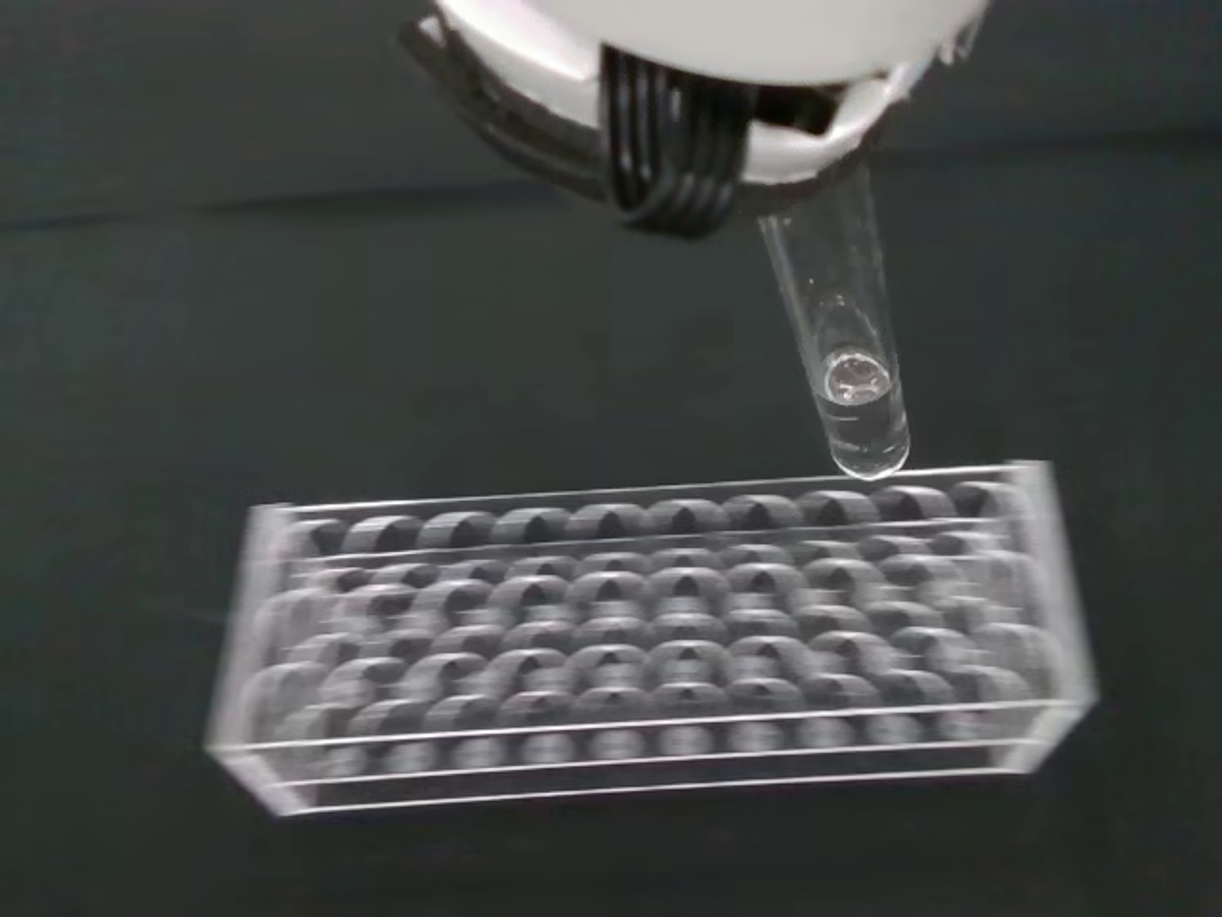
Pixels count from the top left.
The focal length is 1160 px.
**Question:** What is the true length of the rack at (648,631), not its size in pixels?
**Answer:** 31.7 cm

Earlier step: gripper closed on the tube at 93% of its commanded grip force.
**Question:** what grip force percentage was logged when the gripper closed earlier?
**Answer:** The gripper closed at 93% of its commanded grip force.

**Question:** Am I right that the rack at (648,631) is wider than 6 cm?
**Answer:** yes

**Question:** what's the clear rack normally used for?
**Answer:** It's normally used to hold test tubes upright.

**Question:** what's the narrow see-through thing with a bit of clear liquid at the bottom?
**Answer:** a test tube

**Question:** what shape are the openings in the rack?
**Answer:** The openings are round.

